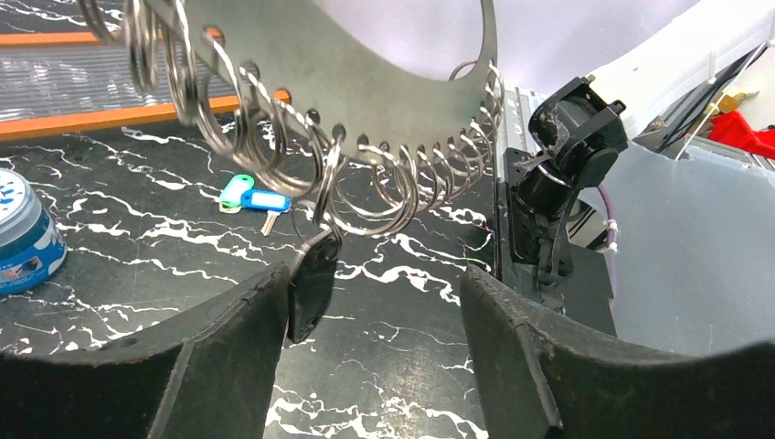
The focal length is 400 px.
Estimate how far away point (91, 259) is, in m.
0.32
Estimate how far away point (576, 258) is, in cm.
44.7
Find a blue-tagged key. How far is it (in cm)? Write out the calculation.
Position in the image: (265, 200)
Edges: (246, 192), (277, 217)
Size in the image = √((277 − 246)² + (217 − 192)²) = 40 px
Actual size ≈ 4.1 cm
Distance = focal length × actual size ÷ size in the image = 400 × 4.1 ÷ 40 = 41.0 cm
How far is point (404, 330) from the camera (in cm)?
34.1
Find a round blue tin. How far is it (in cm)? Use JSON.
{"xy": [33, 249], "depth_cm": 27.9}
